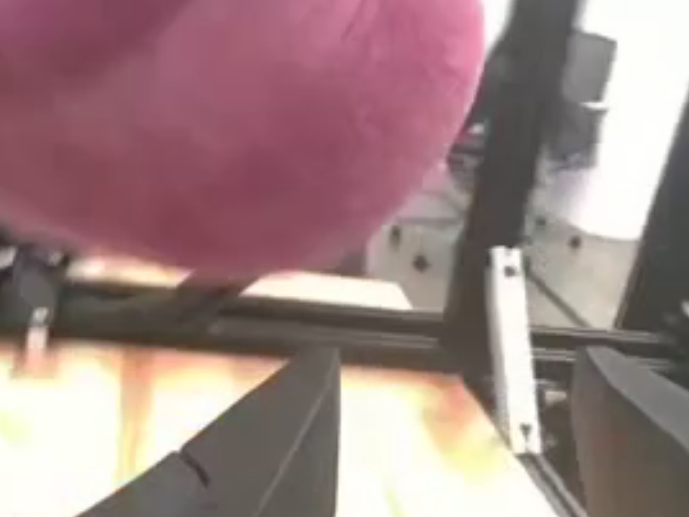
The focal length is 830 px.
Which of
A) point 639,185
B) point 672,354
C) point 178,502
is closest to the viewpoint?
point 178,502

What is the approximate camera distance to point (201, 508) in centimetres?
6.5

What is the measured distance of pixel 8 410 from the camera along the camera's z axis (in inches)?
18.91

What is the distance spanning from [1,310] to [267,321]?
0.594 feet

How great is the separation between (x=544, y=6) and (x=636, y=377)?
505mm

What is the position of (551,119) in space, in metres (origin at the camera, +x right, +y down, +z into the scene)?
(0.147, -0.099, 0.577)

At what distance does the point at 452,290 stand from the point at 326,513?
545 millimetres

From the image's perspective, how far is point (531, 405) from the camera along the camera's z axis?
562mm

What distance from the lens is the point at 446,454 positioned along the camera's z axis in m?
0.53

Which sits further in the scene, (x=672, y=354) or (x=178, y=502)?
(x=672, y=354)

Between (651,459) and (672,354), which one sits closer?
(651,459)

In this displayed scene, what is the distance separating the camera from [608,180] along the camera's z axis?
3.75 meters

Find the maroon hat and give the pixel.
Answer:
(49,6)

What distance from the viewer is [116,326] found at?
0.58 m

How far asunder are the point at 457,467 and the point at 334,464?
434mm

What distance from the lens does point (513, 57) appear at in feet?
1.85

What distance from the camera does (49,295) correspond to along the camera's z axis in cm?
57.2

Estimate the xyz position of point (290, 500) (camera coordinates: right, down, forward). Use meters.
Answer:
(-0.005, 0.021, 0.074)
